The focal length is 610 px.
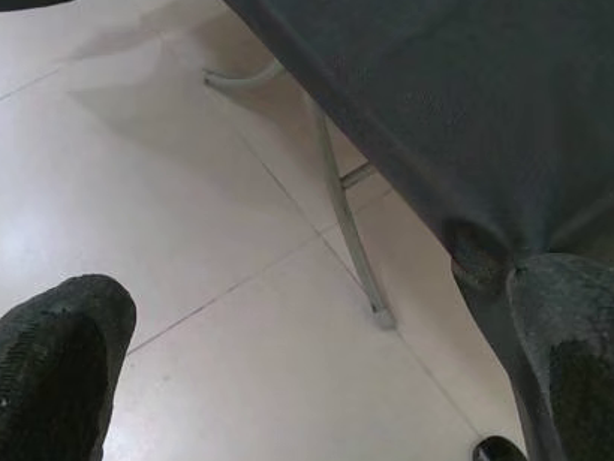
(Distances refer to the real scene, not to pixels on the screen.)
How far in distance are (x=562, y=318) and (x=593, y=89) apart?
0.566 feet

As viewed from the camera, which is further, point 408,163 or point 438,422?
point 438,422

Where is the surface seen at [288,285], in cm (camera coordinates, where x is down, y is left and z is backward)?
(8.4, 2.8, -93.4)

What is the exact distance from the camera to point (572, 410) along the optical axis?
0.262 ft

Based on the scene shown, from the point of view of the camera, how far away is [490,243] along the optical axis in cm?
20.9

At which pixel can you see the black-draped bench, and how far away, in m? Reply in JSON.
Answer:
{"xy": [512, 57], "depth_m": 0.236}

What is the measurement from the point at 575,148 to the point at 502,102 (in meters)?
0.031

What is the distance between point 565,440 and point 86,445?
2.45 inches

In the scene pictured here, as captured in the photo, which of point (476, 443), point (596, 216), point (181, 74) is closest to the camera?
point (596, 216)

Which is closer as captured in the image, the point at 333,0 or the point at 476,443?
the point at 333,0

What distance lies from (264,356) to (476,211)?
2.334ft

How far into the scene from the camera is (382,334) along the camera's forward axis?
2.912ft

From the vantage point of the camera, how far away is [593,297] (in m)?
0.082

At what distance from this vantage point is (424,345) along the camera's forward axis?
88.0cm

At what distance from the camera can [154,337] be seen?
901mm

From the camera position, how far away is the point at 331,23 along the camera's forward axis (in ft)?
0.832

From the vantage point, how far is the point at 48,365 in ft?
0.236

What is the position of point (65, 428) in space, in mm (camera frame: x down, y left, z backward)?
(24, 29, -73)
